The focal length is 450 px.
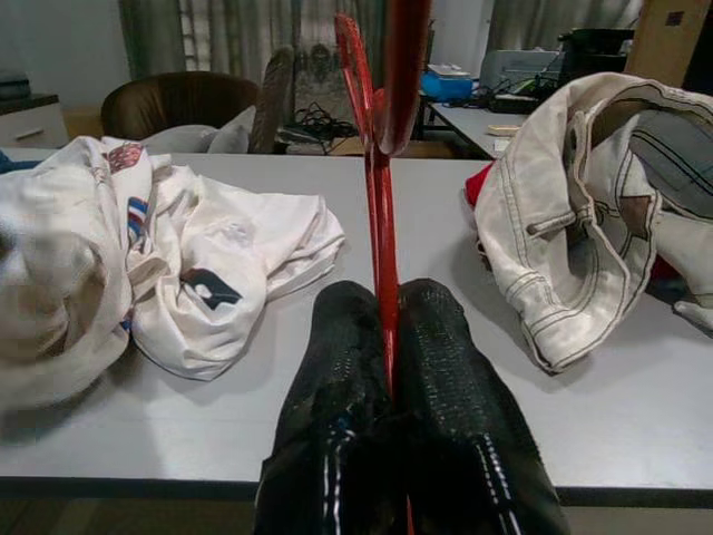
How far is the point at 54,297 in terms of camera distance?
0.837 feet

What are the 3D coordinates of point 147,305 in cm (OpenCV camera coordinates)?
(-14.8, 3.0, 31.8)

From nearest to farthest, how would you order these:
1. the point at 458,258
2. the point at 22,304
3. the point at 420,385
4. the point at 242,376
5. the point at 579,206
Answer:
the point at 420,385 < the point at 22,304 < the point at 242,376 < the point at 579,206 < the point at 458,258

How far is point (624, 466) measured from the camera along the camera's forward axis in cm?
25.4

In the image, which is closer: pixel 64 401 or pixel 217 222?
pixel 64 401

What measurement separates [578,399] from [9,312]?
342mm

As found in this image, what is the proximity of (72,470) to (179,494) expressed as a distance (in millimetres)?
58

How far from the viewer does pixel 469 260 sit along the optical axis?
0.472m

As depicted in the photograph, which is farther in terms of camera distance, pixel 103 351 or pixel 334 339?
pixel 103 351

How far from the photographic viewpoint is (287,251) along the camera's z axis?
0.434 metres

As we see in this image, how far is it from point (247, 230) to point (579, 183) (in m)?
0.294

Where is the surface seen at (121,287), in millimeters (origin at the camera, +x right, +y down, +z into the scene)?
(-159, 16, 303)

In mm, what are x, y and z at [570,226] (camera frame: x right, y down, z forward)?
(180, -31, 379)

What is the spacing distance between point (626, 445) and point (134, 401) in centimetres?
30.1

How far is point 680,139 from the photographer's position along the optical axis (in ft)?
1.285

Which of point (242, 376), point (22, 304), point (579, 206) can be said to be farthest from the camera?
point (579, 206)

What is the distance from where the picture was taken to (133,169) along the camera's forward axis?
0.398 m

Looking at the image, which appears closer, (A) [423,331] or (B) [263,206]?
(A) [423,331]

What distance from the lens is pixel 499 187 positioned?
0.373 metres

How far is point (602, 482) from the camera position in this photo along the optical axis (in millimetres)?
244

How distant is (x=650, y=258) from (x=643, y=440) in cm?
15.3

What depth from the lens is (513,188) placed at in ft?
1.196

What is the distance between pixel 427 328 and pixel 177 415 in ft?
0.810
